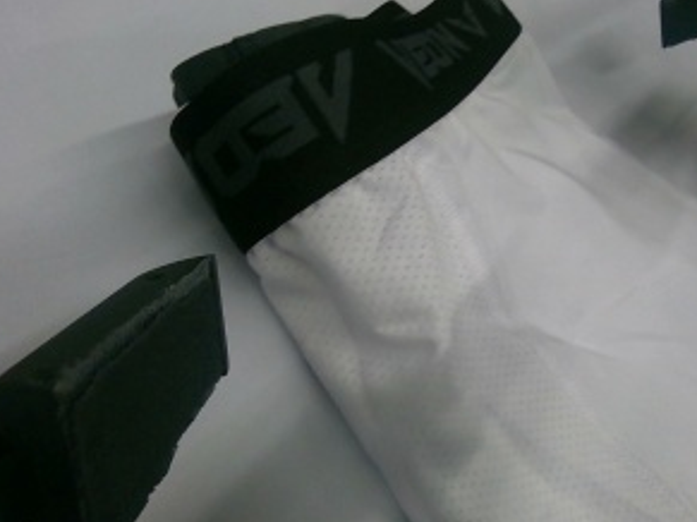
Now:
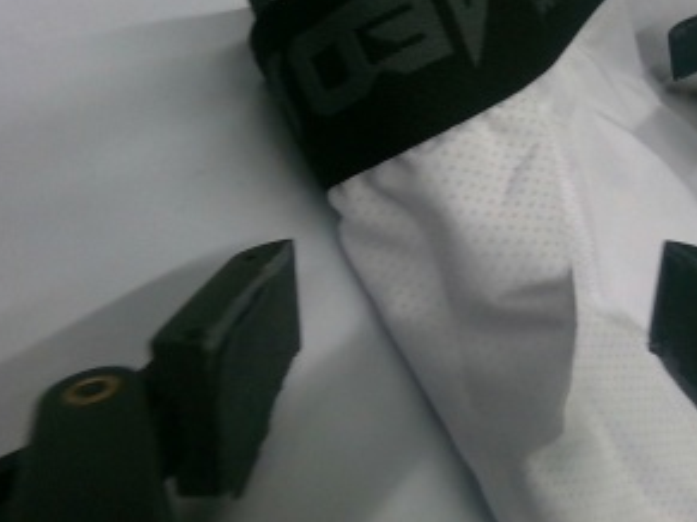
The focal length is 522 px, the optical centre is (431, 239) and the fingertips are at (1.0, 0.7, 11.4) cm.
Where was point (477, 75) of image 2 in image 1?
[344, 150]
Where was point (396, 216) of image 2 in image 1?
[299, 269]
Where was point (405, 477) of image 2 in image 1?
[326, 484]
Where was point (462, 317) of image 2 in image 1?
[361, 346]
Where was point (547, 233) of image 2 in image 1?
[417, 269]
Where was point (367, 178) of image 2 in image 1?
[270, 242]
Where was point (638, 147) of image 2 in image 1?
[550, 173]
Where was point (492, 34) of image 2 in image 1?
[355, 115]
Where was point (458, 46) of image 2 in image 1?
[324, 130]
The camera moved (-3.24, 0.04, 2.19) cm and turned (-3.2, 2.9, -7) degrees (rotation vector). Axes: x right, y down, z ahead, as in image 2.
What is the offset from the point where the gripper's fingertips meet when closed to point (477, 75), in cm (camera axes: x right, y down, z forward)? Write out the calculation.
Same point in image 1: (344, 150)
Lens distortion: small
With the camera's turn undone = (344, 150) rotated by (3.2, -2.9, 7) degrees = (329, 107)
Shift in x = 329 − 477 = -148 px
Pixels from centre = 329 − 431 = -102 px
Depth = (focal length × move right − pixels from centre × move ahead) / shift = (522 × (-3.24) − (-102) × 2.19) / (-148) = (-1691.28 − (-223.38)) / (-148) = -1467.9 / (-148) = 9.9 cm
Right of the camera = (x − centre x) × depth / focal length = (477 − 431) × 9.9 / 522 = 0.9 cm
Down from the camera = (y − centre y) × depth / focal length = (75 − 239) × 9.9 / 522 = -3.1 cm
From the fingertips = (right, down, depth) − fingertips = (0.9, -3.1, 9.9) − (1.0, 0.7, 11.4) = (-0.1, -3.8, -1.5) cm
Between the fingers? no
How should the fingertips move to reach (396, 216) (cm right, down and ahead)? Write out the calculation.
Same point in image 1: (299, 269)
Lens distortion: small
With the camera's turn undone = (299, 269) rotated by (3.2, -2.9, 7) degrees = (270, 222)
Shift in x = 270 − 396 = -126 px
Pixels from centre = 270 − 431 = -161 px
Depth = (focal length × move right − pixels from centre × move ahead) / shift = (522 × (-3.24) − (-161) × 2.19) / (-126) = (-1691.28 − (-352.59)) / (-126) = -1338.69 / (-126) = 10.6 cm
Right of the camera = (x − centre x) × depth / focal length = (396 − 431) × 10.6 / 522 = -0.7 cm
Down from the camera = (y − centre y) × depth / focal length = (216 − 239) × 10.6 / 522 = -0.5 cm
From the fingertips = (right, down, depth) − fingertips = (-0.7, -0.5, 10.6) − (1.0, 0.7, 11.4) = (-1.7, -1.2, -0.8) cm
Between the fingers? maybe
